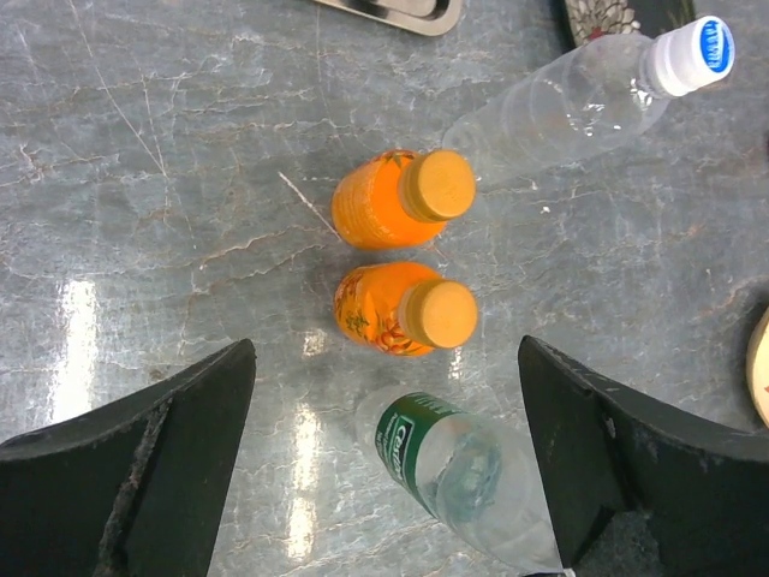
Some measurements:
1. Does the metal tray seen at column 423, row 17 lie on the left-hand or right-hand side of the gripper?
I'd say right.
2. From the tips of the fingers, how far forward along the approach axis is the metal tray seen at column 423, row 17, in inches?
Around 13 in forward.
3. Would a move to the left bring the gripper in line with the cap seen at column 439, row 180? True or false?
False.
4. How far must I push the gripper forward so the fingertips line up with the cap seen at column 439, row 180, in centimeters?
13 cm along the approach axis.
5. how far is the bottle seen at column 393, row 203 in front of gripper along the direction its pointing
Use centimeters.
14 cm forward.
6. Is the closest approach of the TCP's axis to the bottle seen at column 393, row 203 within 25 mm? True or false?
False.
